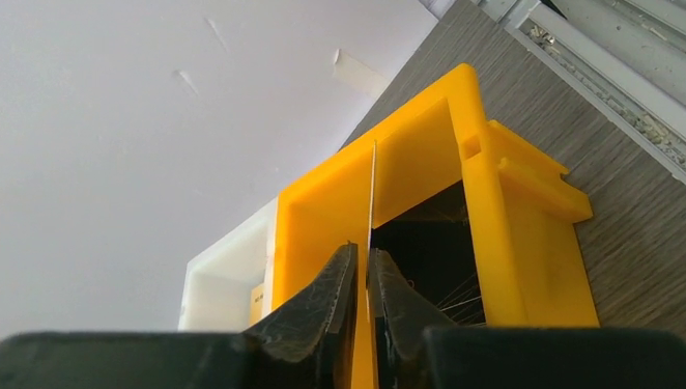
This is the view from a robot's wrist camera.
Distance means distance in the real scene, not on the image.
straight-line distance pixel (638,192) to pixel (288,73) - 0.231 metres.
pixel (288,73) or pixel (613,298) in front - Pixel (613,298).
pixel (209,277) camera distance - 0.304 metres.
